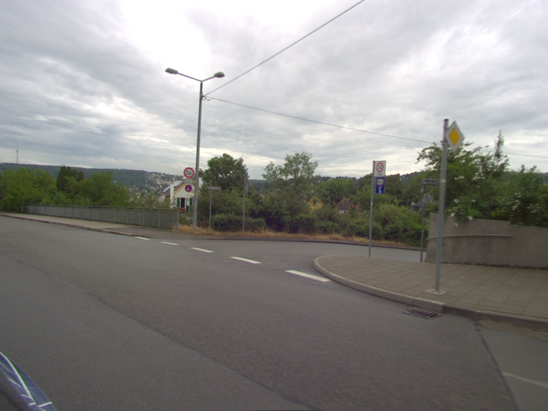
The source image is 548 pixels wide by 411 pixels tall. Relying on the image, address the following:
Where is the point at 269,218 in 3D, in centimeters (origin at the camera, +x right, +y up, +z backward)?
(-32, -86, -2371)

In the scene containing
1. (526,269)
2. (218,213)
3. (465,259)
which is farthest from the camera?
(218,213)

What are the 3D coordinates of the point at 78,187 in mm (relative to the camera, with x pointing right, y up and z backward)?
(-25728, 2362, -46286)

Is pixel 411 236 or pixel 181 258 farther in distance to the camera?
pixel 411 236

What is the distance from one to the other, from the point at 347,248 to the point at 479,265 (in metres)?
10.5

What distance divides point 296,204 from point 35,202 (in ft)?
121

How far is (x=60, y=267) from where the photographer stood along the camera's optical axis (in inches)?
351

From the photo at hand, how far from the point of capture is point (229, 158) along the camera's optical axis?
48.2 m

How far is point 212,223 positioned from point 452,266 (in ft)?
46.2

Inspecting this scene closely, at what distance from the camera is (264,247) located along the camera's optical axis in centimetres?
1481

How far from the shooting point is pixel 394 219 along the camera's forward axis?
26.2m

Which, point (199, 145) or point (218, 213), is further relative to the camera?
point (218, 213)

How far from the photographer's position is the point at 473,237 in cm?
909

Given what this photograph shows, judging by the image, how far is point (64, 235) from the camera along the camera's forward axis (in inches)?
729

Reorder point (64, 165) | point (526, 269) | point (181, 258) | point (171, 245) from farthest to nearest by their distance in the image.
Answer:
point (64, 165) > point (171, 245) > point (181, 258) > point (526, 269)

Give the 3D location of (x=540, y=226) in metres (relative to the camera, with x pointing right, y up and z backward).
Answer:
(6.43, -0.48, -7.97)

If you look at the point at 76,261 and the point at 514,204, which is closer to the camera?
the point at 514,204

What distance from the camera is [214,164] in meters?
45.3

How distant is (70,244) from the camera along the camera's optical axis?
46.9 feet

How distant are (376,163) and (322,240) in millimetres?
9236

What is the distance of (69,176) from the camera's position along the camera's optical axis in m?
50.0

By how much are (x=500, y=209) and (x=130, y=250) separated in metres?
11.8

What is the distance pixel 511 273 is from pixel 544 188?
2.53 m
